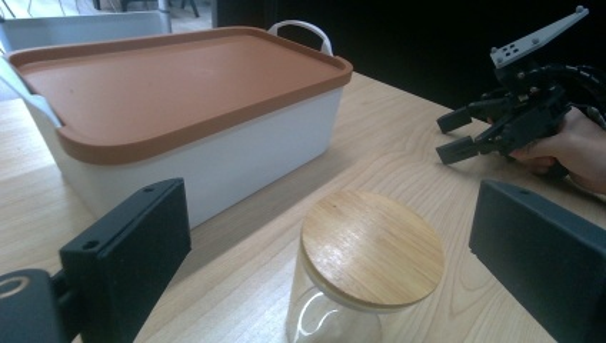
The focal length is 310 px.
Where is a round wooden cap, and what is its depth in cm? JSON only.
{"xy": [370, 246], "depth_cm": 14.3}
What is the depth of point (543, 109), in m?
0.307
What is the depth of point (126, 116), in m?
0.203
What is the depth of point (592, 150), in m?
0.303
